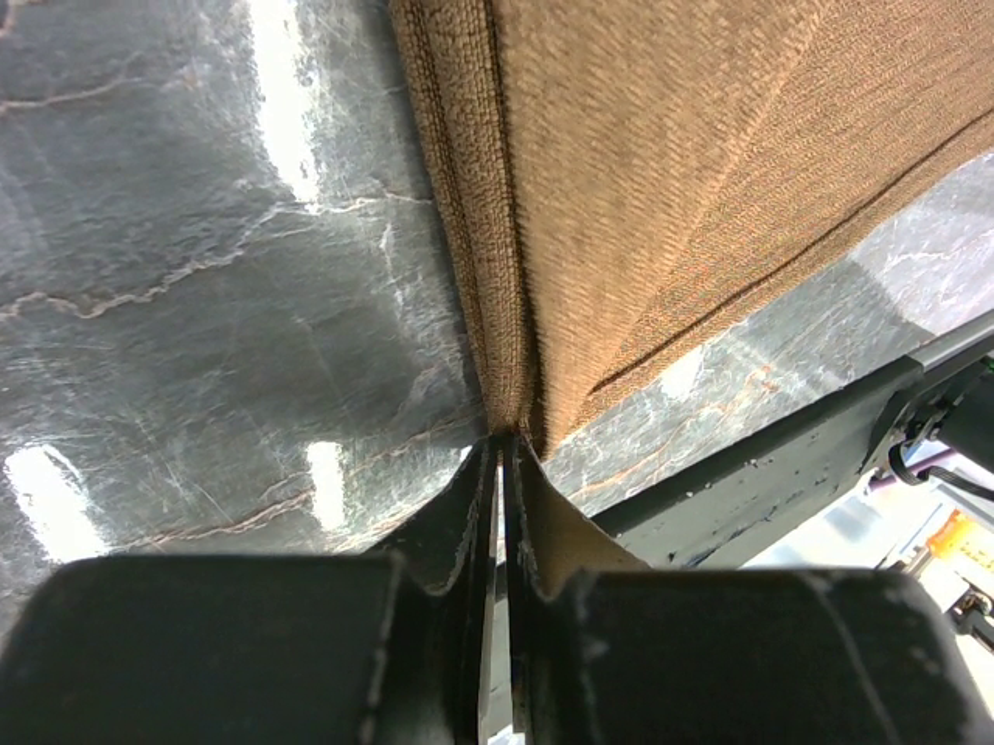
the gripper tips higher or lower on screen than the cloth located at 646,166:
Lower.
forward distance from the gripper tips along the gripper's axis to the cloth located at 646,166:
0.029 m.
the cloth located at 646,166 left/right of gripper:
Right.
